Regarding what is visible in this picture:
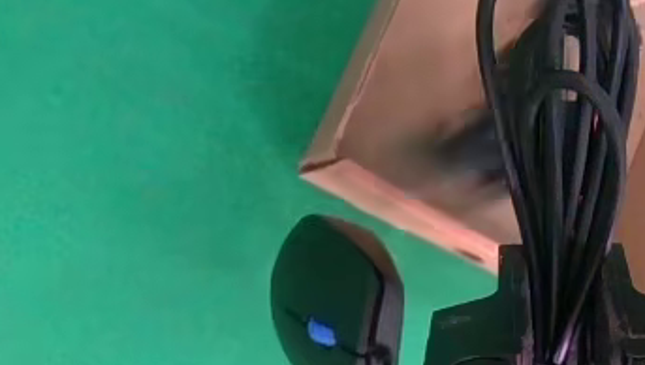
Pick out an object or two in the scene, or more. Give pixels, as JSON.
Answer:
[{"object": "black mouse", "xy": [341, 313]}]

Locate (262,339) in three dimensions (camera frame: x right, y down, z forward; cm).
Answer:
(-2.6, 7.1, 38.1)

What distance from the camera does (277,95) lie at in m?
0.39

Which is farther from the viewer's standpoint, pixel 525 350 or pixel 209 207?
pixel 209 207

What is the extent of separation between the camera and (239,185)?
381 millimetres

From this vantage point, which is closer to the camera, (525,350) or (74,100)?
(525,350)

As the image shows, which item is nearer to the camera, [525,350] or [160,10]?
[525,350]

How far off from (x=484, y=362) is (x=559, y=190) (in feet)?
0.13

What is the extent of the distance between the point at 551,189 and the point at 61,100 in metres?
0.27

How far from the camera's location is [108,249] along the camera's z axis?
1.196ft

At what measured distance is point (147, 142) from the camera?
371mm

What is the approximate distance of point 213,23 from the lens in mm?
381

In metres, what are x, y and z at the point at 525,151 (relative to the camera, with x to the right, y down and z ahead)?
(0.036, -0.006, 0.142)

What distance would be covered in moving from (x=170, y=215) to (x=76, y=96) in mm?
59

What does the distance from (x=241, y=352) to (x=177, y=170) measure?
84mm

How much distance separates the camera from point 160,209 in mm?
372

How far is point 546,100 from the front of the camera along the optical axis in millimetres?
138

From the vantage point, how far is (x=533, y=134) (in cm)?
14.1
